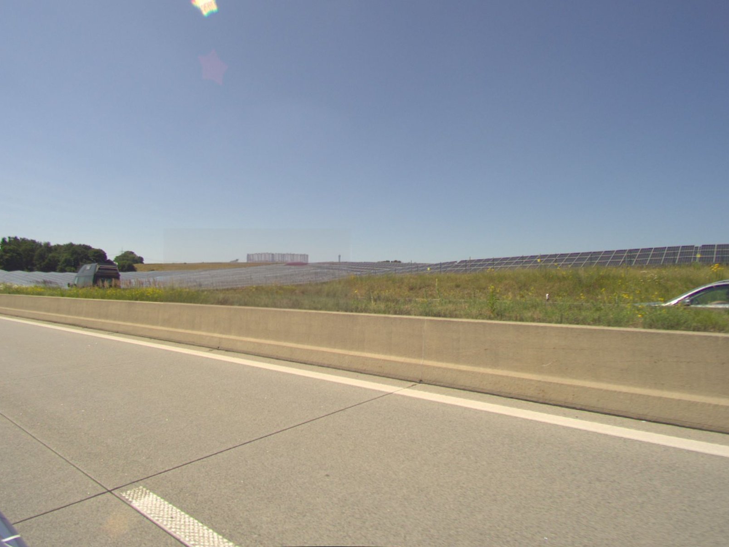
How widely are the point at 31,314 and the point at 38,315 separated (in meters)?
0.92

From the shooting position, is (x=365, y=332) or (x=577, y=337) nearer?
(x=577, y=337)

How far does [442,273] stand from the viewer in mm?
35897

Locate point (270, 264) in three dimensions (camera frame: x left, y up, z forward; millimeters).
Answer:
(6052, 589, 28837)

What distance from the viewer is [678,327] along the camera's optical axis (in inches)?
203

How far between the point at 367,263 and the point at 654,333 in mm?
21813

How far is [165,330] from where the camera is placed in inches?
430

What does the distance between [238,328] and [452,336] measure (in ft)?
15.6

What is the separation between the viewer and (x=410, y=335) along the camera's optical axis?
6.66 m

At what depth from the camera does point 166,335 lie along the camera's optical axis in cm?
1078

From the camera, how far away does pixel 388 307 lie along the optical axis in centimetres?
937

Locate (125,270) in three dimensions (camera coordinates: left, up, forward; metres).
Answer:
(15.03, 0.14, 27.57)

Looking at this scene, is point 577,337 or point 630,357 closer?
point 630,357

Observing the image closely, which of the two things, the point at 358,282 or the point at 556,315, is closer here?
the point at 556,315

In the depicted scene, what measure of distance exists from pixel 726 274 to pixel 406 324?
83.8 ft

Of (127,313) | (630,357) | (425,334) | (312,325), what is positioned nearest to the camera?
(630,357)

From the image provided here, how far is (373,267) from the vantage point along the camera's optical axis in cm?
2676

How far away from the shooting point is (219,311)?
31.8 ft

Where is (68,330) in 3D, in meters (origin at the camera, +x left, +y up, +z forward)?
(9.27, -1.73, 13.65)

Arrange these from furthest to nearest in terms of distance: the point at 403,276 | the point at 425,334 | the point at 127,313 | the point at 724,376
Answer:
1. the point at 403,276
2. the point at 127,313
3. the point at 425,334
4. the point at 724,376

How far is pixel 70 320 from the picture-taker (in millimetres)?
14795

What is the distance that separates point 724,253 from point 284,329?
150 feet

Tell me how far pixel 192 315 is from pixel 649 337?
877 cm
